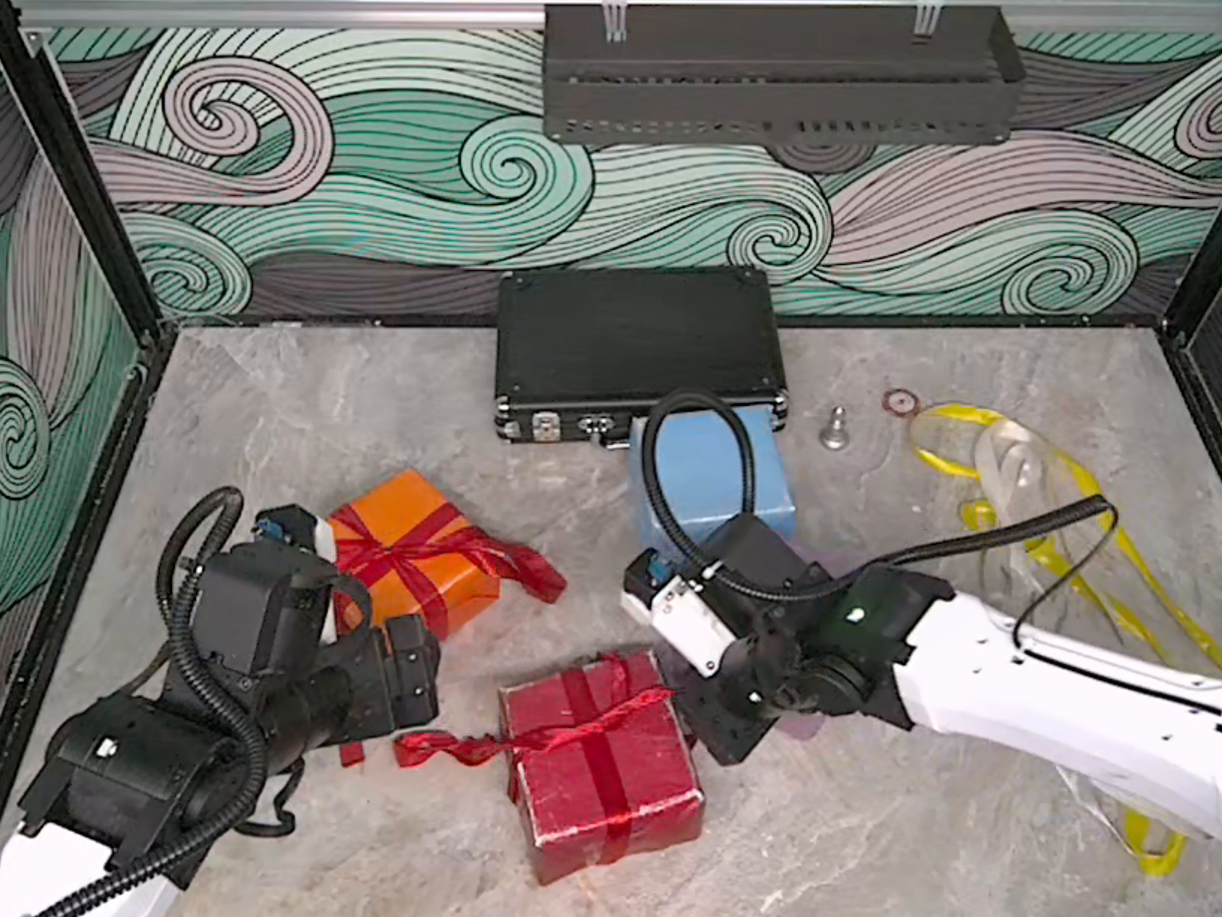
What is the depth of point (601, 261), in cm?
121.5
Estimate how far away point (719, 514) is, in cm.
97.9
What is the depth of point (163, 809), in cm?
47.3
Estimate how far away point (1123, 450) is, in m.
1.129
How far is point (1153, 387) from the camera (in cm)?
118.7
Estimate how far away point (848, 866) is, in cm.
85.4
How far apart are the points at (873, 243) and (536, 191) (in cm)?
37.7
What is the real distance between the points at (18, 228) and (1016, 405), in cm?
102.1
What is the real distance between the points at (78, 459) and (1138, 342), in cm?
116.0
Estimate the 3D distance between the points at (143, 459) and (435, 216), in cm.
39.6
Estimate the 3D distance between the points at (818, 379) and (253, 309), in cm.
65.7
